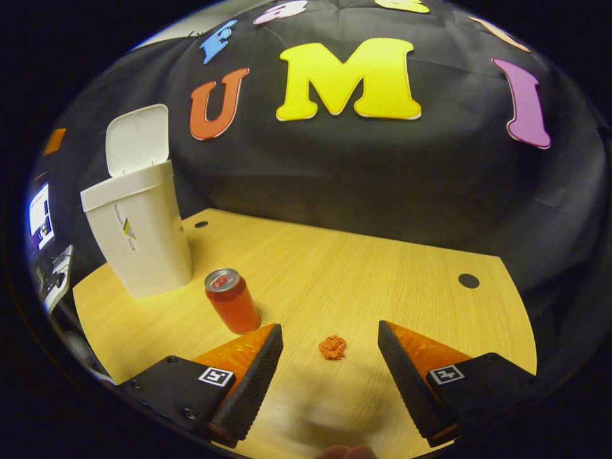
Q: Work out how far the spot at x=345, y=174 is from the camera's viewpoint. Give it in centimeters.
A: 47.6 centimeters
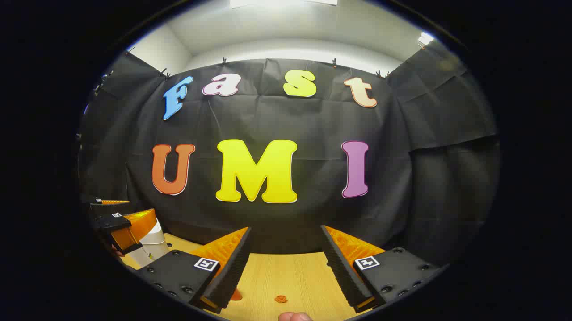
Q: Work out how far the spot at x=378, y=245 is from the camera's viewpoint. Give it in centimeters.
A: 56.8 centimeters
